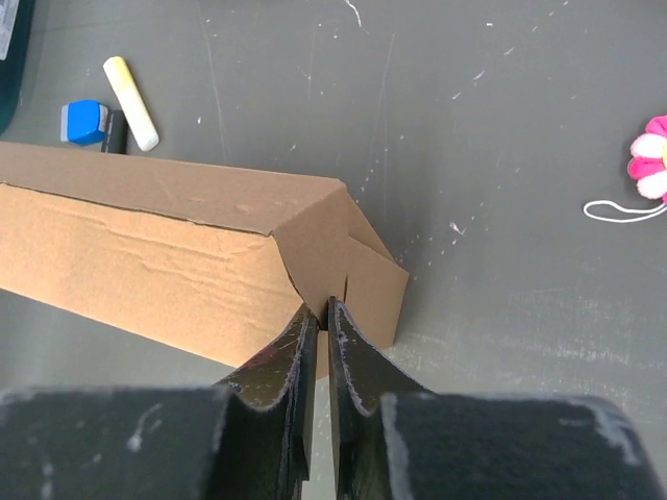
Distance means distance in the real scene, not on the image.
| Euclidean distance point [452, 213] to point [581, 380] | 146 mm |
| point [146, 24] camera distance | 450 mm |
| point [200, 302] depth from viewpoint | 167 mm |
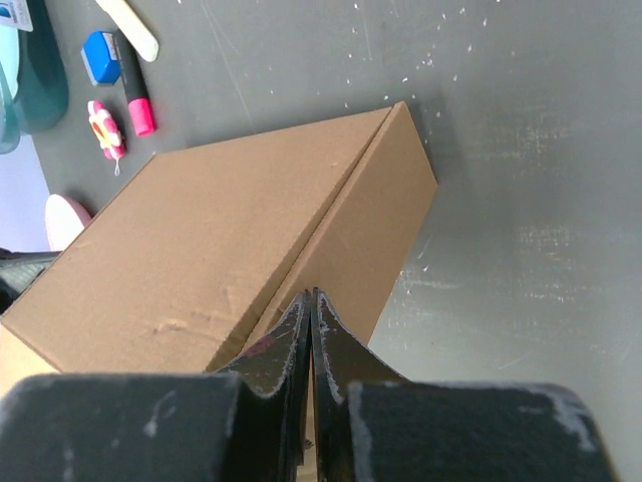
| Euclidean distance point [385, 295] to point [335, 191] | 59 mm |
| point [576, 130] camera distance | 186 mm |
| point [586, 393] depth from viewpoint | 215 mm |
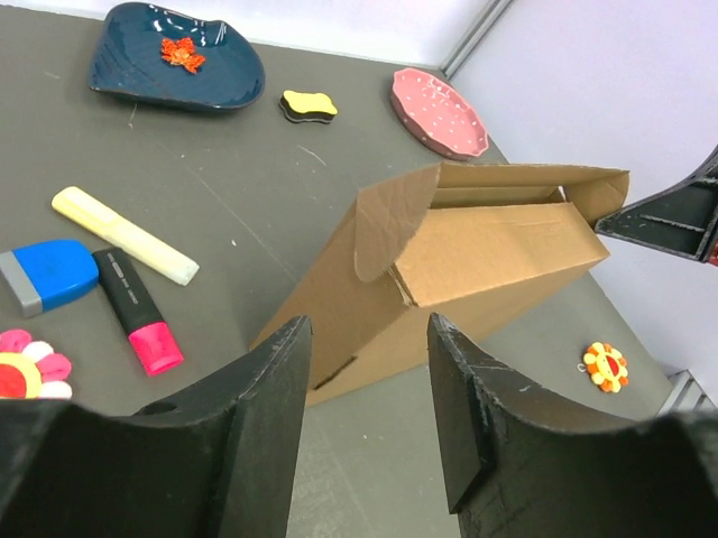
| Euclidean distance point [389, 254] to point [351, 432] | 212 mm |
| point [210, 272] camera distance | 381 mm |
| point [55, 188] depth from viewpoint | 349 mm |
